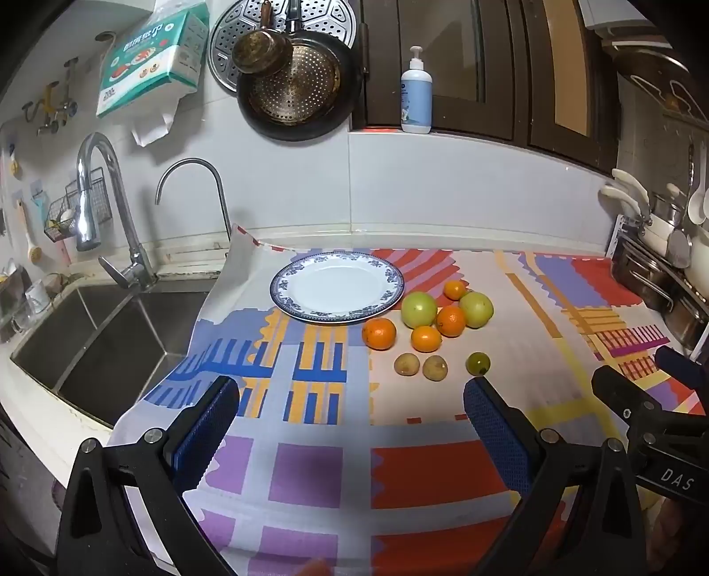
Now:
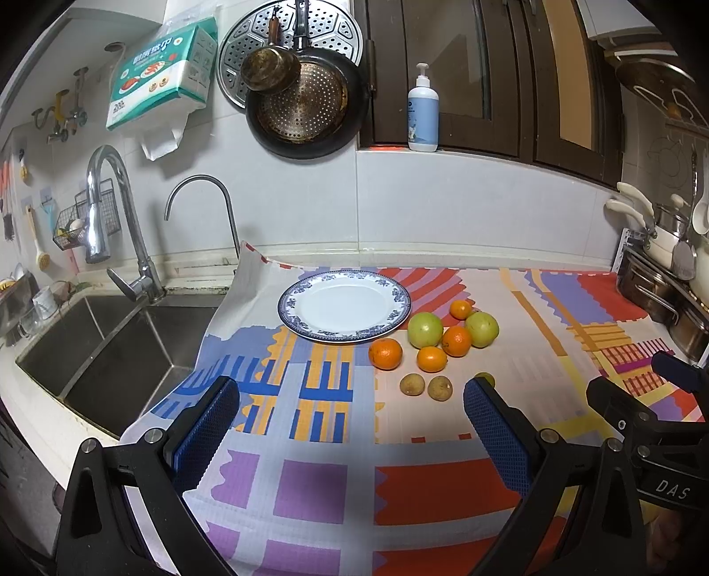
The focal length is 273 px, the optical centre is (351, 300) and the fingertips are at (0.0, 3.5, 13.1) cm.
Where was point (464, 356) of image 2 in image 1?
[459, 336]
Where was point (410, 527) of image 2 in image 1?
[408, 510]
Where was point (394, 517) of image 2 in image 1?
[391, 500]
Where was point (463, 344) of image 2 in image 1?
[457, 324]
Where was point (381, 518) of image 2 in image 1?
[378, 502]
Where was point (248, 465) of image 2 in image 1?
[242, 449]
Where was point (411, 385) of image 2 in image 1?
[406, 365]
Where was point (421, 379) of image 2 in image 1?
[416, 358]
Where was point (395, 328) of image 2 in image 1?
[389, 308]
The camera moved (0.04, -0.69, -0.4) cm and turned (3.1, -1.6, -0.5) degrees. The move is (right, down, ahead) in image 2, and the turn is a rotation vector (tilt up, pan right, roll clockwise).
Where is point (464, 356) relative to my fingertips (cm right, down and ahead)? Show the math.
Same point in image 1: (459, 336)
Lens distortion: small
Without the rotation = (459, 336) rotated by (-3.1, 1.6, 0.5) degrees = (469, 353)
Parallax in x = 469 - 464 = 5 px, too small to triangulate
Depth by eye ≈ 34.3 cm
Right of the camera ≈ 15.4 cm
Down from the camera ≈ 7.6 cm
From the fingertips = (right, down, depth) - fingertips = (15.4, 7.6, 34.3) - (0.0, 3.5, 13.1) = (15.4, 4.1, 21.2) cm
If I closed now, would that point be between the fingertips? no
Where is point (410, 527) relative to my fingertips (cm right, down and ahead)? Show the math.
Same point in image 1: (408, 510)
Lens distortion: too large to triangulate
Depth by eye ≈ 16.6 cm
Right of the camera ≈ 5.0 cm
Down from the camera ≈ 19.0 cm
From the fingertips = (right, down, depth) - fingertips = (5.0, 19.0, 16.6) - (0.0, 3.5, 13.1) = (5.0, 15.5, 3.5) cm
If I closed now, would that point be between the fingertips? no
